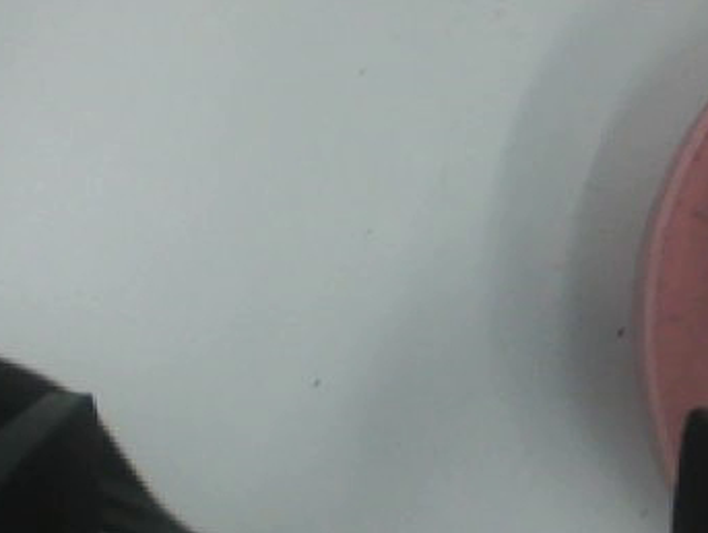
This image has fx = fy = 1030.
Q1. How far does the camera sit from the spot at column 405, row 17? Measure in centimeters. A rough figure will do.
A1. It's roughly 27 centimeters from the lens.

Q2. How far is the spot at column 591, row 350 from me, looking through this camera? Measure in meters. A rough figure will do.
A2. I'd estimate 0.27 meters.

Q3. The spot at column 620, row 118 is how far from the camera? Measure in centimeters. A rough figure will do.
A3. Somewhere near 27 centimeters.

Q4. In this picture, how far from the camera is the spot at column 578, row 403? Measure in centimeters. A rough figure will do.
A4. About 27 centimeters.

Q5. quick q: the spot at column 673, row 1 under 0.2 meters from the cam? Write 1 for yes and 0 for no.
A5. 0

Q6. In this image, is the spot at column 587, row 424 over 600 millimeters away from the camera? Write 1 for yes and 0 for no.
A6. 0

